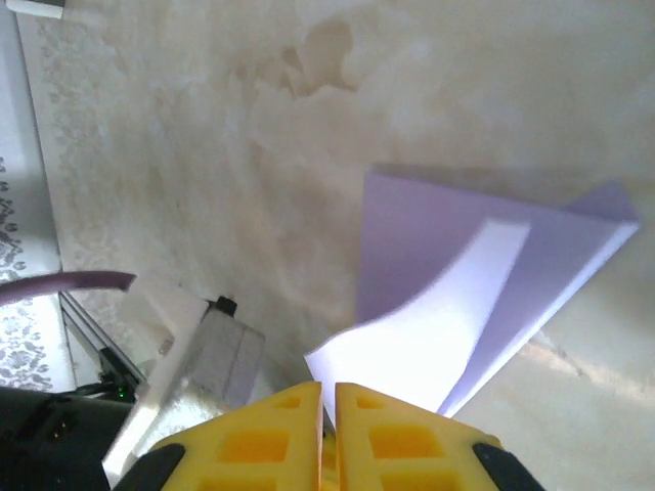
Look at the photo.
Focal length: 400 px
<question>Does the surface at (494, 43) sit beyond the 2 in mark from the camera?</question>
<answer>yes</answer>
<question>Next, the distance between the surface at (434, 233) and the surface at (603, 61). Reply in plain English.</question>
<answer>It's about 2.6 in.</answer>
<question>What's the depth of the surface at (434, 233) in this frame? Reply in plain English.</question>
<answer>Approximately 5.5 in.</answer>
